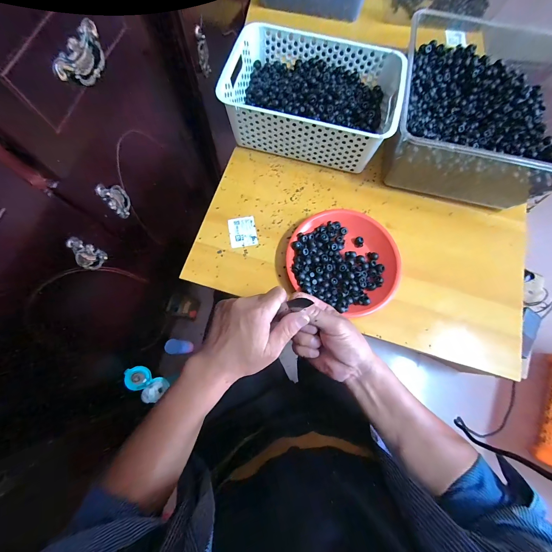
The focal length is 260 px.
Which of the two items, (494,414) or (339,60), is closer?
(339,60)

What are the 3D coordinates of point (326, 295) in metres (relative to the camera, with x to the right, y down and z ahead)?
(0.085, 0.033, 0.442)

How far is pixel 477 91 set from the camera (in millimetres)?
510

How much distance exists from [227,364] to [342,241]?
30.3 centimetres

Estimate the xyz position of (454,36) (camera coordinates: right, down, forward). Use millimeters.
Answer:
(462, -619, 675)

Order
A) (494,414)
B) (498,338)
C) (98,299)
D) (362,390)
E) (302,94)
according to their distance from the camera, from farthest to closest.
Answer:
(494,414) > (98,299) > (302,94) > (498,338) > (362,390)

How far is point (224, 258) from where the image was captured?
1.577 ft

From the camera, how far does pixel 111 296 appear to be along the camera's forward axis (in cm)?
61.5

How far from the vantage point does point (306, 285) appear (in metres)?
0.436

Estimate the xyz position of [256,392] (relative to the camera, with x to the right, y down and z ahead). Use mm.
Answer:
(-40, 242, 541)

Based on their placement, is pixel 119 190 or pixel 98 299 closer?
pixel 119 190

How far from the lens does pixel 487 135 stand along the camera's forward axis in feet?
1.606

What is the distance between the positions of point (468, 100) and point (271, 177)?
41.6cm

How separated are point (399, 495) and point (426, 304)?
29.3cm

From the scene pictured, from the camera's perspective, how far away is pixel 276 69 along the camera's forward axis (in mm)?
542

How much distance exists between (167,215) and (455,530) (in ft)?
2.487

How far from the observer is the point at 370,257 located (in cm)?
47.9

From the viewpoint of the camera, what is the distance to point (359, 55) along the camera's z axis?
49.9 cm

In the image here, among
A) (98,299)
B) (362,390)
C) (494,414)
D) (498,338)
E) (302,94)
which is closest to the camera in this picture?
(362,390)

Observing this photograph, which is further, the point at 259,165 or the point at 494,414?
the point at 494,414

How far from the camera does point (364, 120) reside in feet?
1.681

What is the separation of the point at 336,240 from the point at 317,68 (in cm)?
34.8

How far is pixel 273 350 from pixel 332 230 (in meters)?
0.270
